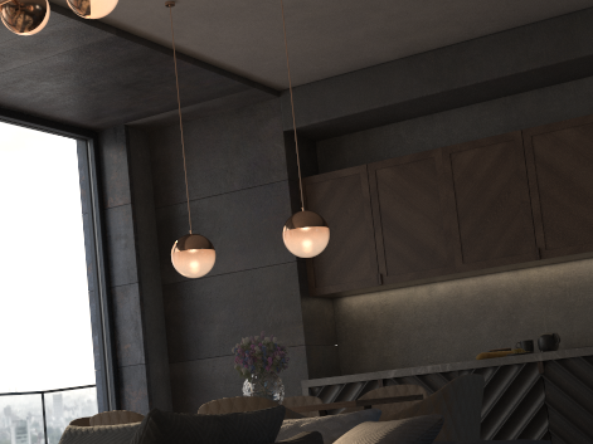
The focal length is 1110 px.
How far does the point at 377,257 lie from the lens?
25.4ft

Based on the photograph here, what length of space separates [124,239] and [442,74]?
264 cm

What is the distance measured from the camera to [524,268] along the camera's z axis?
7.58m

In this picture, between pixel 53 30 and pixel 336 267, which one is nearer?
pixel 53 30

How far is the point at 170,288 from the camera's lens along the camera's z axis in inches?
332

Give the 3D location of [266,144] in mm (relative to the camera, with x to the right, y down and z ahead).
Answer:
(-220, -563, 8126)

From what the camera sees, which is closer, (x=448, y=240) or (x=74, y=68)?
(x=74, y=68)

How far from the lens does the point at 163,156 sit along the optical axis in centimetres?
858

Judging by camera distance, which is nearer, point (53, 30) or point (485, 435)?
point (53, 30)

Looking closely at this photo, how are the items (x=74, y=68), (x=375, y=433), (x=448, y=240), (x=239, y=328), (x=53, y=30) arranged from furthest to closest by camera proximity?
(x=239, y=328)
(x=448, y=240)
(x=74, y=68)
(x=53, y=30)
(x=375, y=433)

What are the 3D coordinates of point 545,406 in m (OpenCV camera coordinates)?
(1.54, 1.14, 6.83)

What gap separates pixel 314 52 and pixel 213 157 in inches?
55.0

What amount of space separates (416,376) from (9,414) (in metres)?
2.68

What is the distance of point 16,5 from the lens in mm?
4226

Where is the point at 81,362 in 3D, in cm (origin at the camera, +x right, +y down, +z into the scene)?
(-154, 101, 791)

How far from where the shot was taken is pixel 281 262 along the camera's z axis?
7971mm

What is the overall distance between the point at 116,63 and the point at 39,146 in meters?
1.28

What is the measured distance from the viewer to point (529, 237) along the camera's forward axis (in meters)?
7.22

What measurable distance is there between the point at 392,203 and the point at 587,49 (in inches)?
64.9

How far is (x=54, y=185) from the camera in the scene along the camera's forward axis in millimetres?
8020

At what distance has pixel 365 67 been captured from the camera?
7.78 meters

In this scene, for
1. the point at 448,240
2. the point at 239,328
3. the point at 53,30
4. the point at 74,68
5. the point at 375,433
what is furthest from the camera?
the point at 239,328

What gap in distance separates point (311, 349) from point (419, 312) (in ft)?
2.68
